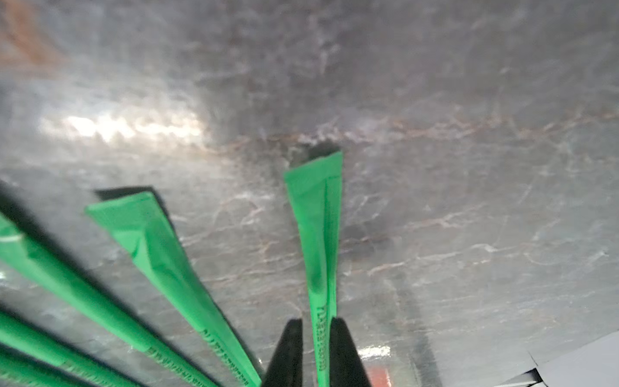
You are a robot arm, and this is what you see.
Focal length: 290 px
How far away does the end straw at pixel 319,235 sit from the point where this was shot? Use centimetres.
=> 8.3 cm
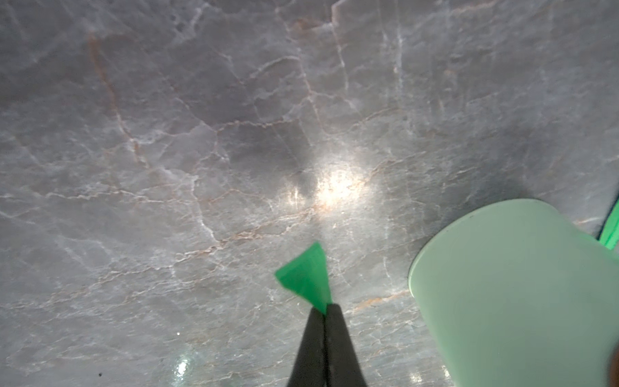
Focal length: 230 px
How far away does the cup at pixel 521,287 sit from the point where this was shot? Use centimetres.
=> 10.2 cm
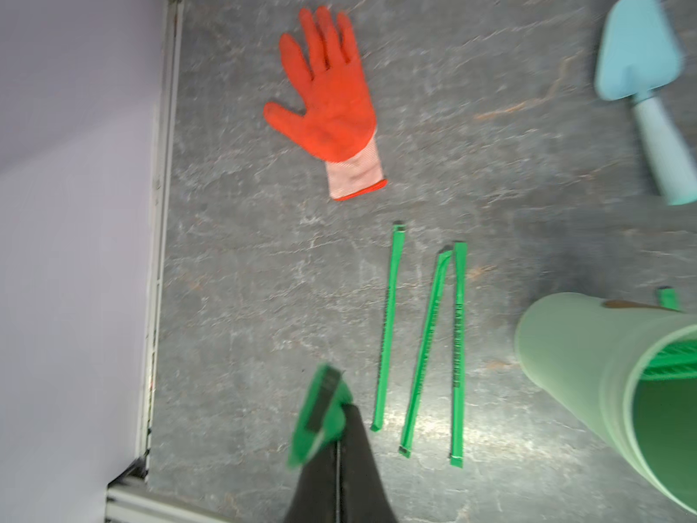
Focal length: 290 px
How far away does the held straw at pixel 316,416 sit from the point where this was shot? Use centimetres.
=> 8.0 cm
